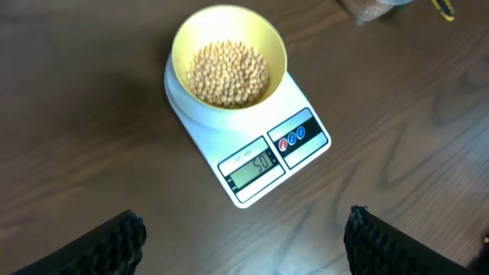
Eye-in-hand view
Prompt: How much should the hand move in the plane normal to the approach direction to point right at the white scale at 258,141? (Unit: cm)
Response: You'd move 1.4 cm to the right and 6.6 cm down.

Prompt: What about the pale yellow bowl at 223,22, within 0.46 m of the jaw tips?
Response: yep

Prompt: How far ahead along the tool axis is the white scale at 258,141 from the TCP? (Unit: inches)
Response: Around 7.9 in forward.

